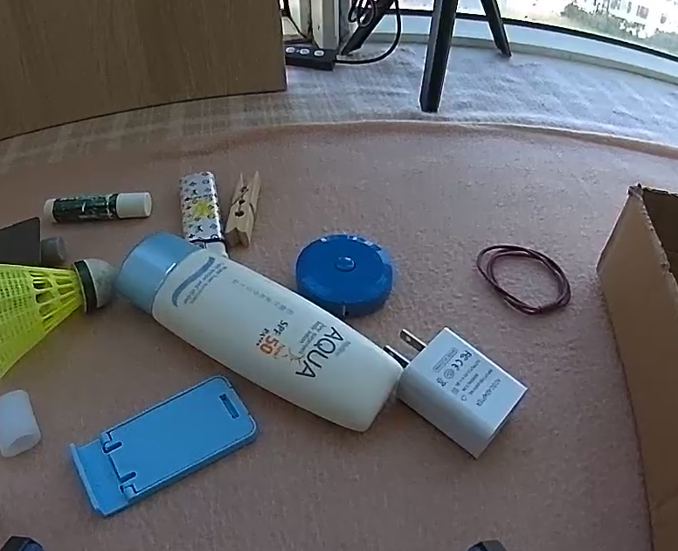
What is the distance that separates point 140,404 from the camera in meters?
0.228

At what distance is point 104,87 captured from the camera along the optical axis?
0.407 meters

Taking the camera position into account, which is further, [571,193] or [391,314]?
[571,193]

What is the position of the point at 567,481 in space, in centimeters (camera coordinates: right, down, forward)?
(10.4, 8.4, 21.2)

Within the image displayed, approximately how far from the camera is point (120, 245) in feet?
0.993

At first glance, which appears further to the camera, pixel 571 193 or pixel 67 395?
pixel 571 193

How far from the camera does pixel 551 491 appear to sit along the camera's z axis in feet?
0.685

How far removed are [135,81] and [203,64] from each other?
5.7 cm

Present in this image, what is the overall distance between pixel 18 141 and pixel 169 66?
0.146 metres

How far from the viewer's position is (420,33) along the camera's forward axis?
1.734 ft

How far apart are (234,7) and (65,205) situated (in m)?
0.208

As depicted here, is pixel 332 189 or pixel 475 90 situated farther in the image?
pixel 475 90

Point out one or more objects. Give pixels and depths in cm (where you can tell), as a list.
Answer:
- sunscreen bottle (267, 346): 22.6 cm
- open cardboard box (677, 346): 20.0 cm
- small white cap (12, 424): 20.6 cm
- clothespin (244, 209): 30.8 cm
- rubber band (525, 280)
- white charger (464, 389): 21.6 cm

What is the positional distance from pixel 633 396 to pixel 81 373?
10.76 inches

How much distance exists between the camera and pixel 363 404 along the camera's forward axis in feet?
0.711

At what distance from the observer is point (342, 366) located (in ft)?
0.728

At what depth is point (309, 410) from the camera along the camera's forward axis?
8.72 inches

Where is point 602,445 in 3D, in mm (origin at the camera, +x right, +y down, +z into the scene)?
(127, 72, 225)
